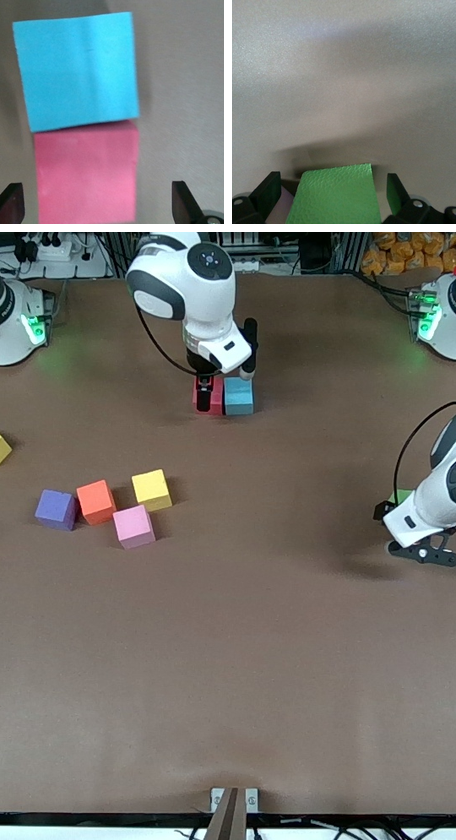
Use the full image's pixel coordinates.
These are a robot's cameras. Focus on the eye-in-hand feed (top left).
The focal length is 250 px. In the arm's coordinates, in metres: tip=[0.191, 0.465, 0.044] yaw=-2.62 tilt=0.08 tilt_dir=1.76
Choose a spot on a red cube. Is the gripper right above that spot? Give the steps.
Red cube: at (86, 178)
Going straight down, the gripper lands at: (98, 185)
Error right in the picture ≈ -0.005 m
Error up in the picture ≈ 0.013 m
Picture right, in the arm's axes = (cos(yaw), sin(yaw)) = (cos(-2.62), sin(-2.62)) = (-0.867, -0.498)
Picture up, in the arm's axes = (-sin(yaw), cos(yaw)) = (0.498, -0.867)
Move = error right × picture right + error up × picture up = -0.005 × (-0.867, -0.498) + 0.013 × (0.498, -0.867) = (0.011, -0.009) m
New position = tip + move = (0.191, 0.465) + (0.011, -0.009) = (0.202, 0.456) m
Distance to move = √(0.011² + (-0.009)²) = 0.014 m
Lined up (within 0.02 m)? 0.014 < 0.02, so yes
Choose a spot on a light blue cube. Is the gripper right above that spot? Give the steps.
Light blue cube: at (77, 70)
Going straight down, the gripper lands at: (98, 185)
Error right in the picture ≈ -0.007 m
Error up in the picture ≈ 0.077 m
Picture right, in the arm's axes = (cos(yaw), sin(yaw)) = (cos(-2.62), sin(-2.62)) = (-0.867, -0.498)
Picture up, in the arm's axes = (-sin(yaw), cos(yaw)) = (0.498, -0.867)
Move = error right × picture right + error up × picture up = -0.007 × (-0.867, -0.498) + 0.077 × (0.498, -0.867) = (0.044, -0.063) m
New position = tip + move = (0.191, 0.465) + (0.044, -0.063) = (0.235, 0.402) m
Distance to move = √(0.044² + (-0.063)²) = 0.077 m
Lined up (within 0.02 m)? 0.077 ≥ 0.02, so no
